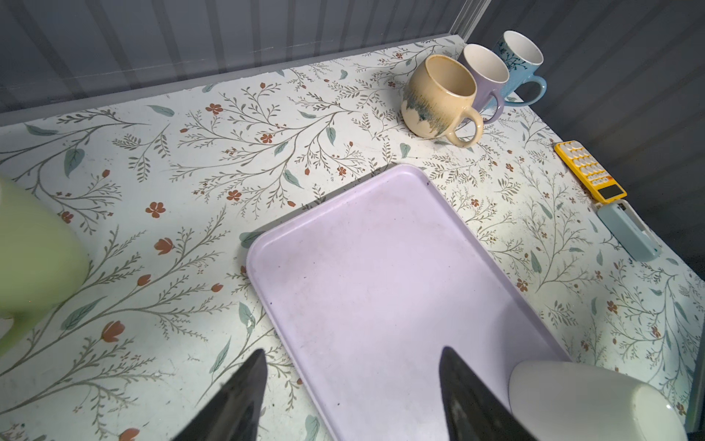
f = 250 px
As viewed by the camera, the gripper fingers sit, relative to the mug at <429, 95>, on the left.
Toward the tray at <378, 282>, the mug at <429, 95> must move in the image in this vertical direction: down.
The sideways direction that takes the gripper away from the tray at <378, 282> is left.
